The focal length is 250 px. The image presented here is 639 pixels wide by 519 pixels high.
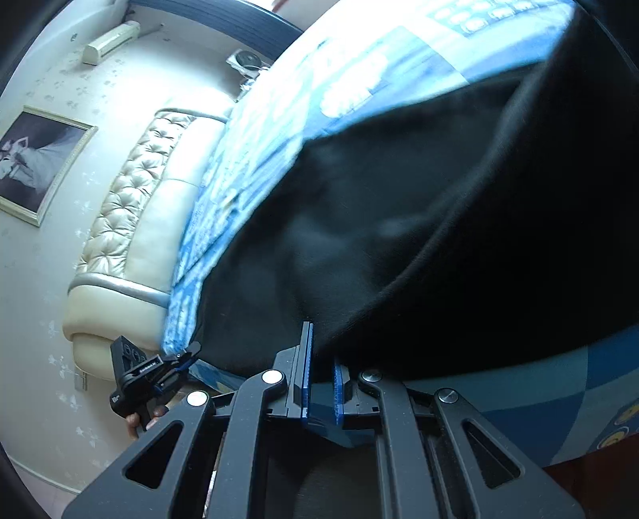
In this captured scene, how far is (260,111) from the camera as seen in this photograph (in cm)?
56.1

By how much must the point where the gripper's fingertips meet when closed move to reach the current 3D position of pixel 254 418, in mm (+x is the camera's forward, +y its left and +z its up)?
(-71, 21, -6)

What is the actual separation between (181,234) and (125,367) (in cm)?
94.0

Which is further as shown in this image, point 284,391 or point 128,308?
point 128,308

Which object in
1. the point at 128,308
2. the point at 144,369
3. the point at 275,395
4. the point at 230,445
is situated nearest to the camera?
the point at 230,445

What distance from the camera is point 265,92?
2.193ft

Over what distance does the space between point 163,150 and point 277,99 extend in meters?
1.106

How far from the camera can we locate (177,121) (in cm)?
119.1

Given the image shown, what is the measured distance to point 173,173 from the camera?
1.095 meters

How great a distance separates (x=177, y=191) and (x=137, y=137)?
58.7 cm

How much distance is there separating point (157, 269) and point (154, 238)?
0.157 metres

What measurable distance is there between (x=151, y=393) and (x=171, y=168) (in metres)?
1.279

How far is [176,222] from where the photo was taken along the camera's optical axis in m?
1.044

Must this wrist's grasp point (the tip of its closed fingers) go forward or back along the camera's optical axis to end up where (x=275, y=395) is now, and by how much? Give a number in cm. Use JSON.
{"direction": "back", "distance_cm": 5.5}

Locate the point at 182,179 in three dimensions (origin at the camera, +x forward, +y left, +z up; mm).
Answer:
(1117, 772, 489)

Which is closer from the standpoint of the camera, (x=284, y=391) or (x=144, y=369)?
(x=284, y=391)

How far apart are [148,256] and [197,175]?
546 mm

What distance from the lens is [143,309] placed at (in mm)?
827

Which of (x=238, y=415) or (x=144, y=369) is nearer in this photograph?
(x=238, y=415)

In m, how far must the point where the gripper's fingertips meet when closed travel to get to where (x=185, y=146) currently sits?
1.553

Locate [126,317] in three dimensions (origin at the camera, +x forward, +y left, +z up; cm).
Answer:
(76.4, 82.4, -20.7)

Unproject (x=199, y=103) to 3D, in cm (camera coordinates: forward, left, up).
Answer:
(129.8, 89.8, 119.1)

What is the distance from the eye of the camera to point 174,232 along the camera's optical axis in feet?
3.371

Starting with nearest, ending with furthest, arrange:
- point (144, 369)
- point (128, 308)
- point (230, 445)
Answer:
point (230, 445) → point (144, 369) → point (128, 308)

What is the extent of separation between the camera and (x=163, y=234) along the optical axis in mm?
988

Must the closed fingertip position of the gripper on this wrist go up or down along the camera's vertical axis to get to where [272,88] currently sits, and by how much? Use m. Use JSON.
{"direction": "up", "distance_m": 0.596}

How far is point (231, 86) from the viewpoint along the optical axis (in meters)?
1.905
